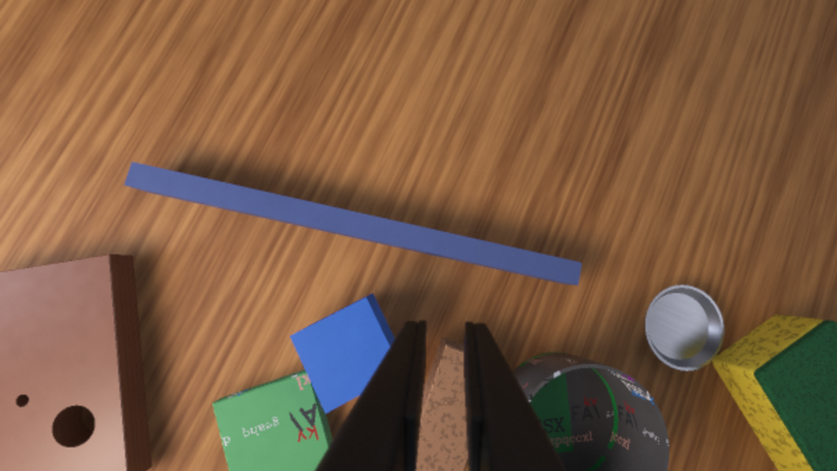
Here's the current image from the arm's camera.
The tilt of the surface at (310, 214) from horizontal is 0 degrees.
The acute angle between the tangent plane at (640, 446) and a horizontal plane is 86 degrees.
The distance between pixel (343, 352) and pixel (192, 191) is 0.127 m.
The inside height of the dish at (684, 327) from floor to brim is 0.006 m.
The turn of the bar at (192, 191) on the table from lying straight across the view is 13 degrees.
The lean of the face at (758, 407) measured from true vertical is 0 degrees.
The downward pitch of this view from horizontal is 85 degrees.
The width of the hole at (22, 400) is 0.006 m.
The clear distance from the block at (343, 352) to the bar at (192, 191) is 0.031 m.
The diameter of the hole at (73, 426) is 0.021 m.
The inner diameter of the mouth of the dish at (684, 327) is 0.050 m.
